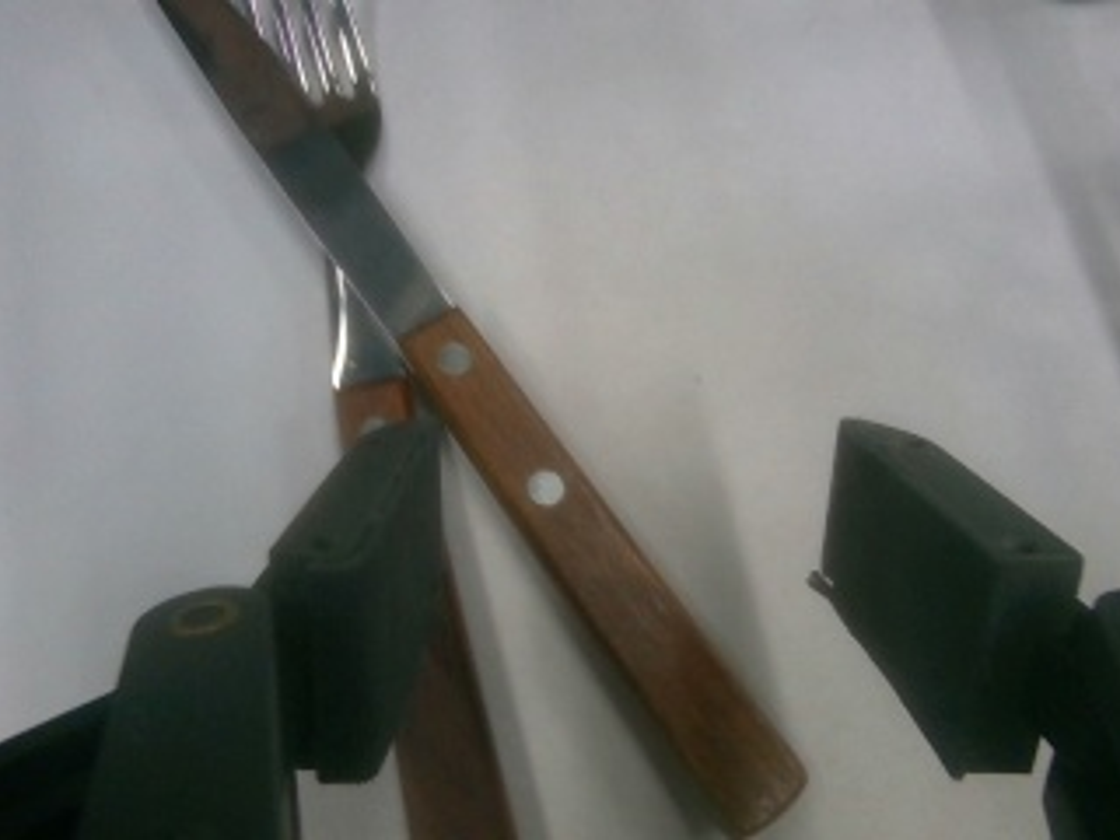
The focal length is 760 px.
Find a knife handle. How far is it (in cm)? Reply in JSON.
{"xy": [729, 743], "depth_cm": 11.6}
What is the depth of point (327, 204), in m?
0.143
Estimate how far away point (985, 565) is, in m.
0.069
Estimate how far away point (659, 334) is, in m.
0.145
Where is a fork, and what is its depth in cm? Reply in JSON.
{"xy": [456, 803], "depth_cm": 9.9}
